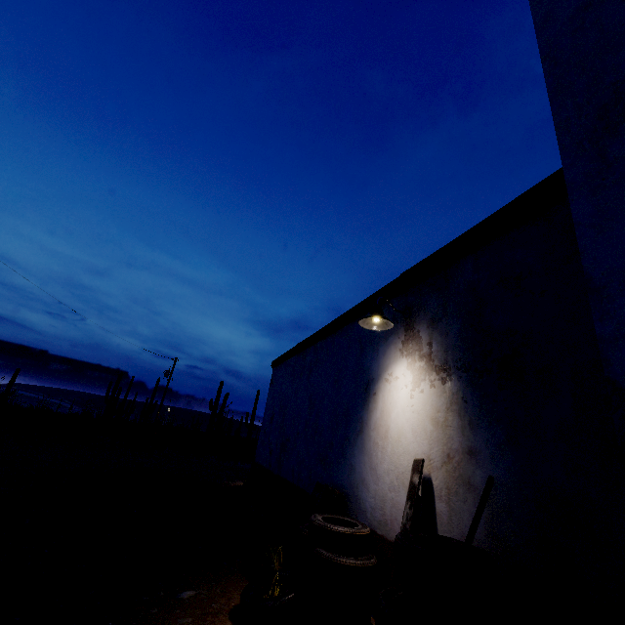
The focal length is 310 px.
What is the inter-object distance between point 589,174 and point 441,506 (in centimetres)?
315

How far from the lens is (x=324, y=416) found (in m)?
6.18

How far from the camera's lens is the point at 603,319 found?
0.82m

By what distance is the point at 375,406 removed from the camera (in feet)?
15.1

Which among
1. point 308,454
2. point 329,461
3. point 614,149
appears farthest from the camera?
point 308,454

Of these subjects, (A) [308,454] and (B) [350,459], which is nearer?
(B) [350,459]

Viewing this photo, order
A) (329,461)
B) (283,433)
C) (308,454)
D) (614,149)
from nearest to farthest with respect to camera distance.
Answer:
(614,149) → (329,461) → (308,454) → (283,433)

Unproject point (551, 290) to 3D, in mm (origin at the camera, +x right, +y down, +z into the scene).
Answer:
(2006, -185, 2625)

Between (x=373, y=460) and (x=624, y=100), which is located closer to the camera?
(x=624, y=100)

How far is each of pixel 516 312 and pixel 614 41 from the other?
2256 millimetres

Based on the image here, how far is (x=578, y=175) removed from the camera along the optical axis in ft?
3.25

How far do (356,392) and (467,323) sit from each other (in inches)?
94.8

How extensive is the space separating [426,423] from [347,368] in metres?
2.38

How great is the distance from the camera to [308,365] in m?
7.99

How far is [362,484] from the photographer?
14.3ft

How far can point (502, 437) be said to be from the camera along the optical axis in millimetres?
2668

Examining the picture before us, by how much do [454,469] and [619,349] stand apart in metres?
2.75

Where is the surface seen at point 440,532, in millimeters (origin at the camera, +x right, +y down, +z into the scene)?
(1224, 2099, 2979)

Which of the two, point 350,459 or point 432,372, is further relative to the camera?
point 350,459

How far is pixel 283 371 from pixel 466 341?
24.4ft

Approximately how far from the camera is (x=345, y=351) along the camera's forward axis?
6.13 m

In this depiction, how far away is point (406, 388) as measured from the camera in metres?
4.05

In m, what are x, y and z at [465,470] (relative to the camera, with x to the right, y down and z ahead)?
(1.43, 1.47, 2.92)
